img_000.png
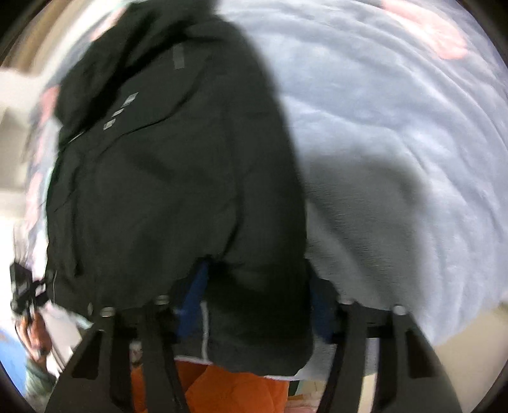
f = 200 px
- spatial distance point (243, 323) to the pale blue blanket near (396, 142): 6 inches
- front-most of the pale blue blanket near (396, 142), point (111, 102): the pale blue blanket near (396, 142)
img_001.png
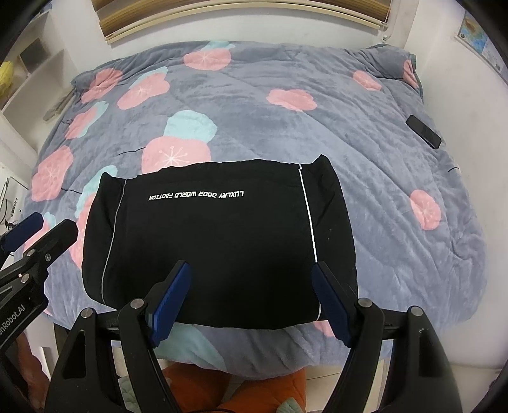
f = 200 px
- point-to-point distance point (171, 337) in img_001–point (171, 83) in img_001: 33 inches
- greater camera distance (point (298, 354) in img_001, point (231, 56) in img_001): point (231, 56) in img_001
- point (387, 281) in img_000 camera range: 4 inches
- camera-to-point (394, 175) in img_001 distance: 17 inches
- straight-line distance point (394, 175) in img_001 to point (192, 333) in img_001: 24 inches
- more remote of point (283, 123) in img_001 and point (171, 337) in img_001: point (283, 123) in img_001
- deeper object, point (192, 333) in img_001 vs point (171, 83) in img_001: point (171, 83) in img_001
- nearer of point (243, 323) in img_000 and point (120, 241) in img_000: point (243, 323) in img_000
